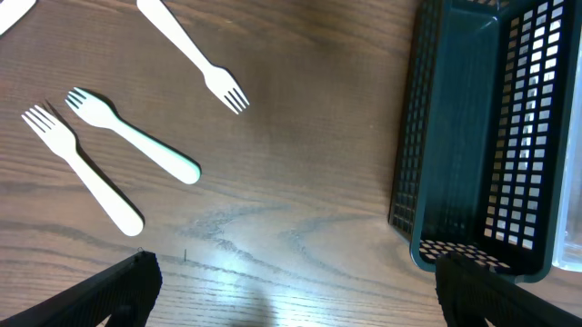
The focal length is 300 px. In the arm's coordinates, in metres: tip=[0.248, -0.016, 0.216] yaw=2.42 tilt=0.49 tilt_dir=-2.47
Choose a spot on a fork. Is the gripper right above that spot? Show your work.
Fork: pixel (55, 134)
Where the gripper would land: (271, 200)
Offset right in the picture ≈ -0.223 m
Offset up in the picture ≈ 0.066 m
Picture right, in the arm's axes = (cos(yaw), sin(yaw)) = (cos(2.42), sin(2.42)) = (-0.751, 0.661)
Picture up, in the arm's axes = (-sin(yaw), cos(yaw)) = (-0.661, -0.751)
Move = offset right × picture right + offset up × picture up = -0.223 × (-0.751, 0.661) + 0.066 × (-0.661, -0.751) = (0.124, -0.197) m
Target = tip + move = (0.248, -0.016) + (0.124, -0.197) = (0.372, -0.213) m
Distance to move = √(0.124² + (-0.197)²) = 0.233 m
Lined up (within 0.02 m)? 0.233 ≥ 0.02, so no
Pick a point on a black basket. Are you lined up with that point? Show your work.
Black basket: pixel (494, 54)
Where the gripper would land: (271, 200)
Offset right in the picture ≈ 0.255 m
Offset up in the picture ≈ 0.171 m
Picture right, in the arm's axes = (cos(yaw), sin(yaw)) = (cos(2.42), sin(2.42)) = (-0.751, 0.661)
Picture up, in the arm's axes = (-sin(yaw), cos(yaw)) = (-0.661, -0.751)
Move = offset right × picture right + offset up × picture up = 0.255 × (-0.751, 0.661) + 0.171 × (-0.661, -0.751) = (-0.305, 0.040) m
Target = tip + move = (0.248, -0.016) + (-0.305, 0.040) = (-0.057, 0.024) m
Distance to move = √((-0.305)² + 0.040²) = 0.308 m
Lined up (within 0.02 m)? 0.308 ≥ 0.02, so no
